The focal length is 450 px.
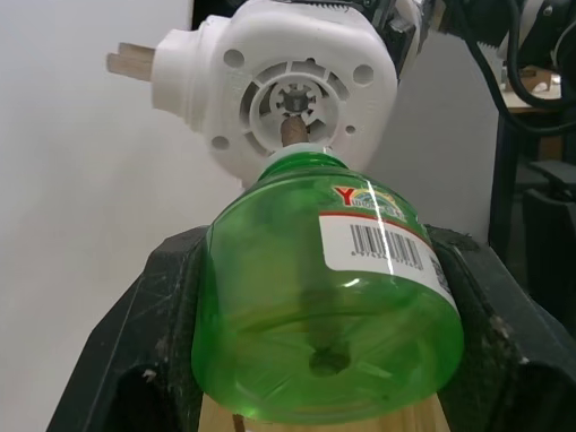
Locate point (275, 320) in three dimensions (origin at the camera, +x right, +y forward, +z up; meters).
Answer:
(-0.002, 0.064, -0.015)

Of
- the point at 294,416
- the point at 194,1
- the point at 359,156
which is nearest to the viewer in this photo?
the point at 294,416

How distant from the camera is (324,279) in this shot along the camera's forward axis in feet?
0.207

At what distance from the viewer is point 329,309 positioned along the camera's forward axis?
0.208 feet

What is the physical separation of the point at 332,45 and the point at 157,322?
0.297 ft

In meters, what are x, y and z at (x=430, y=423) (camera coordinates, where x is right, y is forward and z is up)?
(0.117, 0.376, -0.172)

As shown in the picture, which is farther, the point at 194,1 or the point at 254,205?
the point at 194,1

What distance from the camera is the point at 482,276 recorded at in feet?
0.231

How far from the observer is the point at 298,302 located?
0.208ft

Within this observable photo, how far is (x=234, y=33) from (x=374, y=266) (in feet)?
0.278

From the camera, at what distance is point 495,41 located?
0.855 feet

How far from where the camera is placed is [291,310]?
6.4 cm

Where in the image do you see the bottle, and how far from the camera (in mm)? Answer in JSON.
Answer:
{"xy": [329, 308], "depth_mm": 63}

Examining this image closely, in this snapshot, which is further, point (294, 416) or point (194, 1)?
point (194, 1)

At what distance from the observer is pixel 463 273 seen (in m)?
0.072

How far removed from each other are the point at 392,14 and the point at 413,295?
13.7cm

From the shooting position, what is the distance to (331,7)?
0.439 ft

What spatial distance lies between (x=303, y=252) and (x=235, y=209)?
0.061ft
